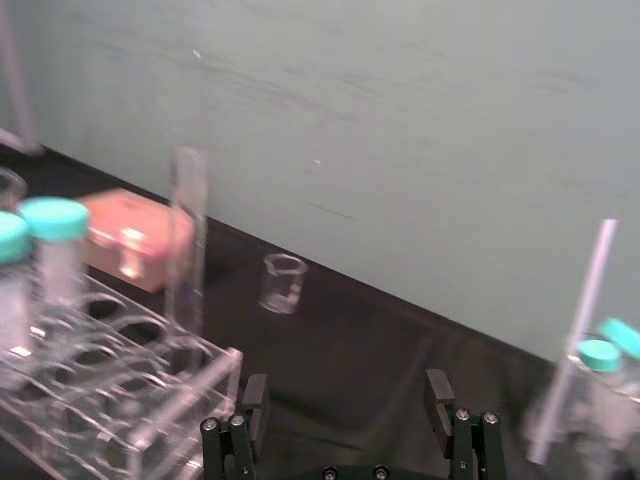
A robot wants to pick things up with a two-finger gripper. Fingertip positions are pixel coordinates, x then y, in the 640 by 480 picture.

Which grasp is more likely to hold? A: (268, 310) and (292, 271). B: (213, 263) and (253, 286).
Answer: A

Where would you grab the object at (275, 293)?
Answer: [[251, 283], [309, 294]]

